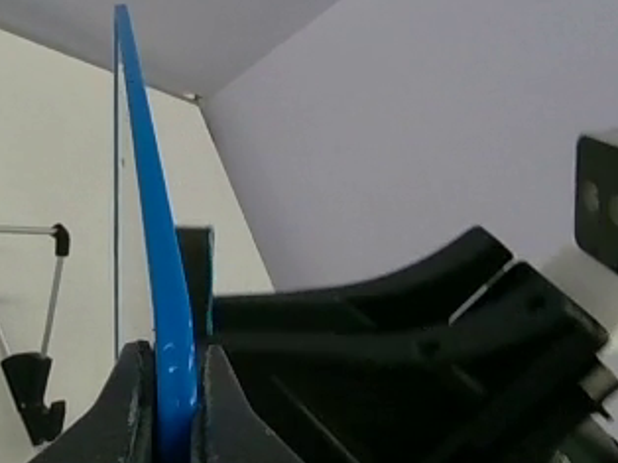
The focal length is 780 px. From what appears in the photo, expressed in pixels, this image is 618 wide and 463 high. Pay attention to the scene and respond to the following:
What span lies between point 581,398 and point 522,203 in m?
0.740

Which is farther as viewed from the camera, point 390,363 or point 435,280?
point 435,280

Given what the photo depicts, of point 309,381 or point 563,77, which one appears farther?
point 563,77

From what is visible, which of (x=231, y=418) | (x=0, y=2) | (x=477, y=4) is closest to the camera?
(x=231, y=418)

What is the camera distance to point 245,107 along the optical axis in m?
1.131

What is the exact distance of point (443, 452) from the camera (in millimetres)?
228

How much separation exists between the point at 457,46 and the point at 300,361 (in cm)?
83.6

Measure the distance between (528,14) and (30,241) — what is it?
0.641 meters

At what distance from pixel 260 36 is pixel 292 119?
12.0 cm

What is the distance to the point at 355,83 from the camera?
1056mm

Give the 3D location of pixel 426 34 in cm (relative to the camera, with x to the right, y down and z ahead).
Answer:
(14.5, -24.8, 102.0)

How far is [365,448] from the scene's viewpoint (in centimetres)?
23.1

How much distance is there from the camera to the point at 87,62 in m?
0.904

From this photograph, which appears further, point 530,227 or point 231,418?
point 530,227

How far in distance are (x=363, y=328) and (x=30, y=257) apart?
47.0 cm

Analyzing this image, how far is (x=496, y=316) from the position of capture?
229mm

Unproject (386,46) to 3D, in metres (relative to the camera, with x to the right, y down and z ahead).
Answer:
(0.098, -0.240, 1.042)

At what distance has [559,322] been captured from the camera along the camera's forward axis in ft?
0.724

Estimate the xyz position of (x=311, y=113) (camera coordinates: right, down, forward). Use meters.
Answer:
(0.001, -0.161, 1.081)

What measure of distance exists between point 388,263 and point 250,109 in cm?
30.9

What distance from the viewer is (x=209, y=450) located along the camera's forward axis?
9.0cm

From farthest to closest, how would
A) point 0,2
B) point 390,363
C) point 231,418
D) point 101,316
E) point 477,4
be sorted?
point 477,4, point 0,2, point 101,316, point 390,363, point 231,418

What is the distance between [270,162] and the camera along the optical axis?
43.32 inches
